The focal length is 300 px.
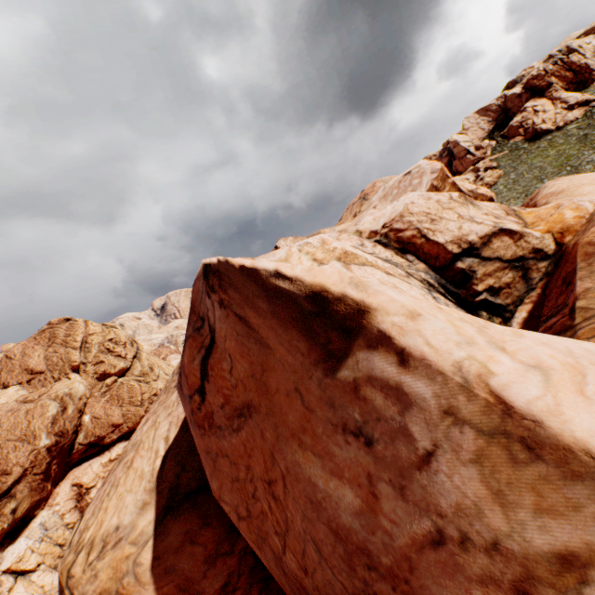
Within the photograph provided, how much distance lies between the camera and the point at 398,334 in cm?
358

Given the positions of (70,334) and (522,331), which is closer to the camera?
(522,331)

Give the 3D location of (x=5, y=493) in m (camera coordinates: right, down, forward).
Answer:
(-37.81, 25.31, 38.47)

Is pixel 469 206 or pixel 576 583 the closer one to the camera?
pixel 576 583

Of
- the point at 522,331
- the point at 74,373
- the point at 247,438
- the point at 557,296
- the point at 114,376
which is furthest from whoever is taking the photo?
the point at 114,376

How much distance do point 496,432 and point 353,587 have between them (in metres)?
3.05

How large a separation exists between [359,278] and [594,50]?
330 ft

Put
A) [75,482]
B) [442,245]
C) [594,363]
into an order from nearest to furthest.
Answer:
[594,363]
[442,245]
[75,482]

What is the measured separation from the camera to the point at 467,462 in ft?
10.4

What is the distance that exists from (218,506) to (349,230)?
59.9 ft

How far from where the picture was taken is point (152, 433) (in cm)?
1226

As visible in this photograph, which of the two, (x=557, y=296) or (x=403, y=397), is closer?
(x=403, y=397)

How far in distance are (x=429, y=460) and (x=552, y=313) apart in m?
12.5

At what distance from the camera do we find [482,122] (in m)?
76.3

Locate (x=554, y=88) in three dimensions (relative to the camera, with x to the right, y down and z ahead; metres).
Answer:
(55.62, -45.16, 64.38)

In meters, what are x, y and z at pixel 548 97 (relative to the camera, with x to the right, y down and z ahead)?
(54.95, -43.77, 65.00)

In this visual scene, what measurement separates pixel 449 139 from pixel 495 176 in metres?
20.7

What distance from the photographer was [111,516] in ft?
33.2

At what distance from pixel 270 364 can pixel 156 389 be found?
63.2 m

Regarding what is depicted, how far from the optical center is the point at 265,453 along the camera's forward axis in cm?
550

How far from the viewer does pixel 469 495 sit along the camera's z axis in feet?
10.4

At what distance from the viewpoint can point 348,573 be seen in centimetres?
410

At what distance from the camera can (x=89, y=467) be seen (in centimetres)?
4875
